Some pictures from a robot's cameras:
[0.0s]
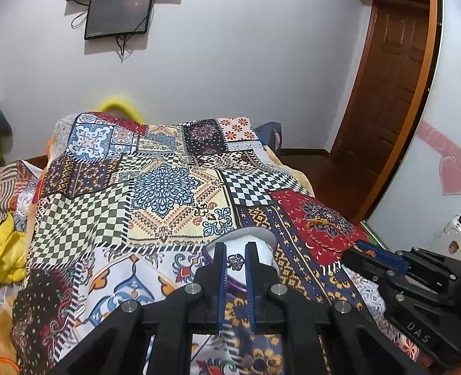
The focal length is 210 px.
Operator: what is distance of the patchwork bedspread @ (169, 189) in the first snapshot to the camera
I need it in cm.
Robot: about 34.4cm
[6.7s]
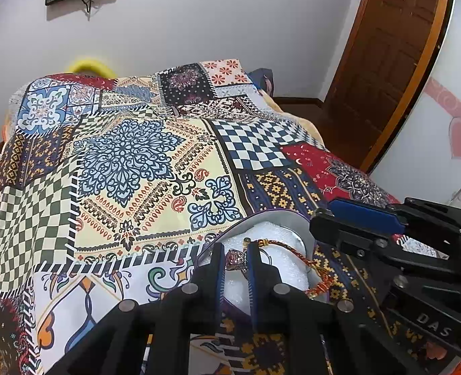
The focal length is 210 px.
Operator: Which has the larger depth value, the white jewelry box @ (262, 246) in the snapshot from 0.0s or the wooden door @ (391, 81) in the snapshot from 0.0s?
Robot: the wooden door
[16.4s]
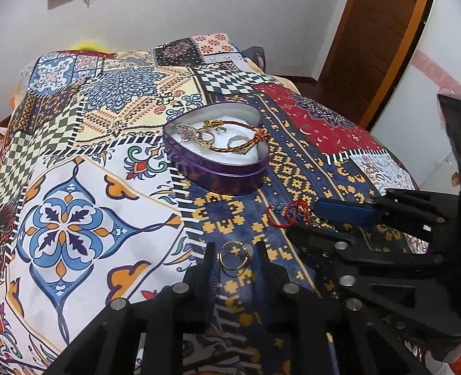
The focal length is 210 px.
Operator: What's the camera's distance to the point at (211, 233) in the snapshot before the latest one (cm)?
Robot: about 18.1cm
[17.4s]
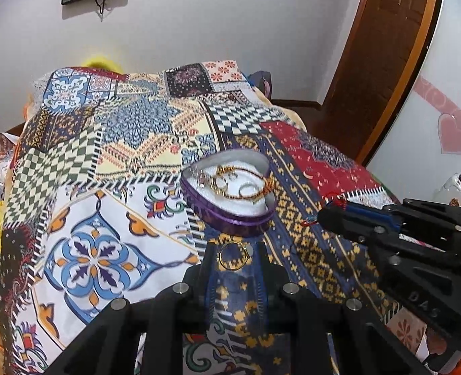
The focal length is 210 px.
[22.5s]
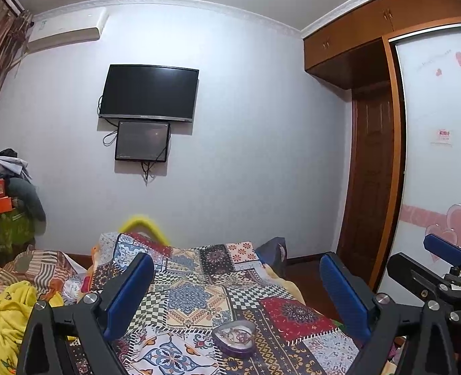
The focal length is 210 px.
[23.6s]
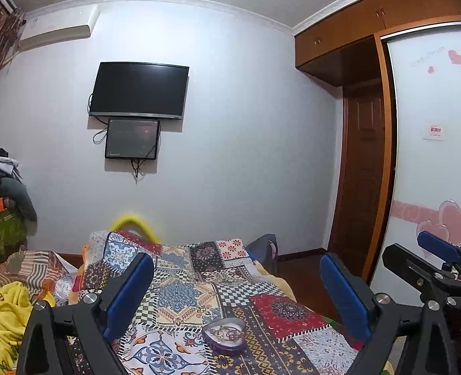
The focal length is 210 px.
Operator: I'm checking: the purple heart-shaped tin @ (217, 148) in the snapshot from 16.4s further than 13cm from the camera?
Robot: yes
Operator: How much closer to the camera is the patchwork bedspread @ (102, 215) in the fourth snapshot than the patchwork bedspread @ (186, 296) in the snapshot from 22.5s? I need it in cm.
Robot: 32.3cm
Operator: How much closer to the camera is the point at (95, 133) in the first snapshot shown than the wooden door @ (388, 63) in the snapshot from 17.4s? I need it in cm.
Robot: 59.7cm
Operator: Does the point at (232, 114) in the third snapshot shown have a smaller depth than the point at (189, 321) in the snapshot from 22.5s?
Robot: yes
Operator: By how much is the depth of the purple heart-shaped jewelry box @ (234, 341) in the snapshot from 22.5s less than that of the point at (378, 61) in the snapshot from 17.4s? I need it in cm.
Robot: 81.7cm
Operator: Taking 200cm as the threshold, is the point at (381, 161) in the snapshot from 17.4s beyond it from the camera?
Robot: no
